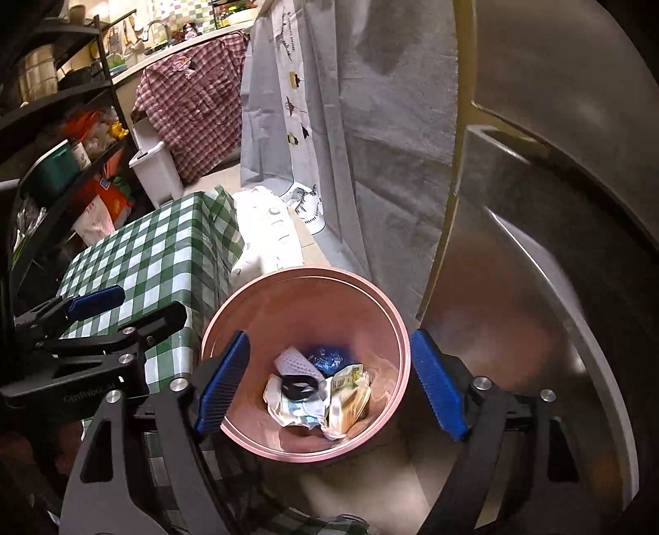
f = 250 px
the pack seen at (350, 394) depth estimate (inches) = 15.0
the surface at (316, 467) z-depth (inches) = 14.9
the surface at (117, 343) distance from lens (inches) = 3.1
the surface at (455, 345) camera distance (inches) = 6.4
